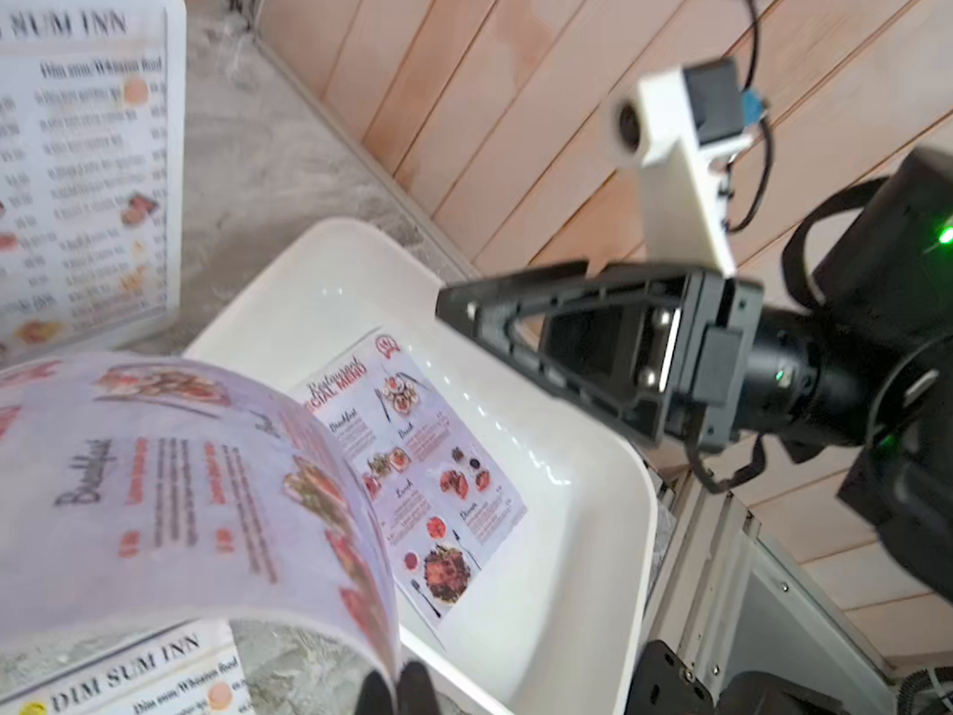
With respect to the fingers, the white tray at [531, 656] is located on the right.
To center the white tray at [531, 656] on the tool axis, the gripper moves 0.101 metres to the right and 0.300 metres down.
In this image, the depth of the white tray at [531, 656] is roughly 0.442 metres.
